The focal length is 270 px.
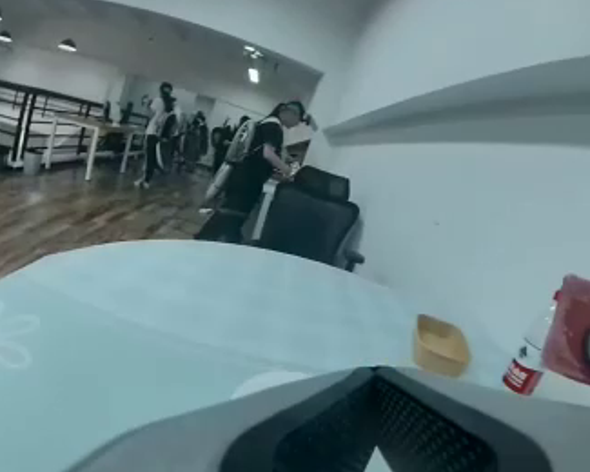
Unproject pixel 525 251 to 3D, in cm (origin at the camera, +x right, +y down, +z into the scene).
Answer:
(60.5, 4.1, 56.4)

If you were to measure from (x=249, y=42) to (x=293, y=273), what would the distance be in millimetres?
3010

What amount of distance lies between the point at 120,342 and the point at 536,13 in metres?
1.180

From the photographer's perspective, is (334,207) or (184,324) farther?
(334,207)

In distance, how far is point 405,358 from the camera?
45.2 centimetres

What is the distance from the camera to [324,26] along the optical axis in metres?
2.687

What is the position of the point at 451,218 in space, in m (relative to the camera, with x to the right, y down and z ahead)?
(0.566, -0.066, 0.892)

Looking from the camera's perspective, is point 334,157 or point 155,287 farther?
point 334,157

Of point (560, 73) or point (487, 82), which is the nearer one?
point (560, 73)

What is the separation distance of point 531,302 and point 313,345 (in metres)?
0.562

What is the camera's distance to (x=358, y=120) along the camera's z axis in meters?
1.885

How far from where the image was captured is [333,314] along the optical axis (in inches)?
21.97

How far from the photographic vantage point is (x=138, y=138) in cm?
461.8

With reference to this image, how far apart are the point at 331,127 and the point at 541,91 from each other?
2.136 metres

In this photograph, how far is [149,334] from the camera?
35.8cm

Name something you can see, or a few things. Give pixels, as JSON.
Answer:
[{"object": "meat", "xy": [574, 344]}, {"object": "plate", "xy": [267, 382]}]

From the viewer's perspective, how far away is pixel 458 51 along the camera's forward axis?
805mm

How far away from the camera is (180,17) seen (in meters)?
2.556
